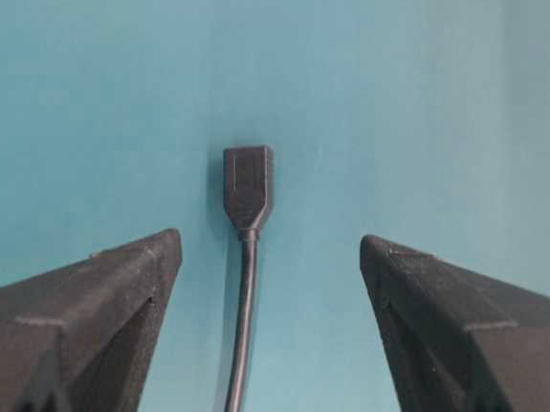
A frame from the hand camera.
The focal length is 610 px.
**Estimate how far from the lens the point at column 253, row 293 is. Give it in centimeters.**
24.0 cm

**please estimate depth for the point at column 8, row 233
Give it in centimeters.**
24.8 cm

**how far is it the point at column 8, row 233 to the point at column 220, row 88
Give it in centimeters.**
10.6 cm

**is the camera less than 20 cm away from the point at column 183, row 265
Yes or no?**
no

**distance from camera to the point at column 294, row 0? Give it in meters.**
0.256 m

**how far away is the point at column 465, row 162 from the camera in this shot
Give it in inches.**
9.8 in

